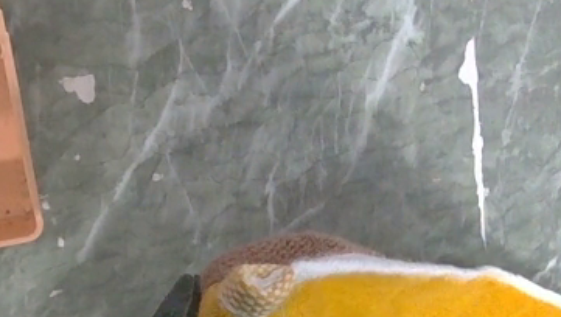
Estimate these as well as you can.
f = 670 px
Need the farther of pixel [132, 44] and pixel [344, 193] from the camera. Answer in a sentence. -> Pixel [344, 193] sits farther back.
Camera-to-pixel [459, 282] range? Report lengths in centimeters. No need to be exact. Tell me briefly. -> 30 centimeters, roughly.
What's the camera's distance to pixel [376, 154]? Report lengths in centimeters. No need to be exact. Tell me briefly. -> 31 centimeters, roughly.
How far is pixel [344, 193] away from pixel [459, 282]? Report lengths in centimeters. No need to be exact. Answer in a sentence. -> It's about 7 centimeters.
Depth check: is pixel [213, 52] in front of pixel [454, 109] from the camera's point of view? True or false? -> true
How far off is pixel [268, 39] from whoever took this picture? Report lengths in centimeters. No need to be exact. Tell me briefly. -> About 29 centimeters.
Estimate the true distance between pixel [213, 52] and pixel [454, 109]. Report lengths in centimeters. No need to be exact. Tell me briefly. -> 12 centimeters
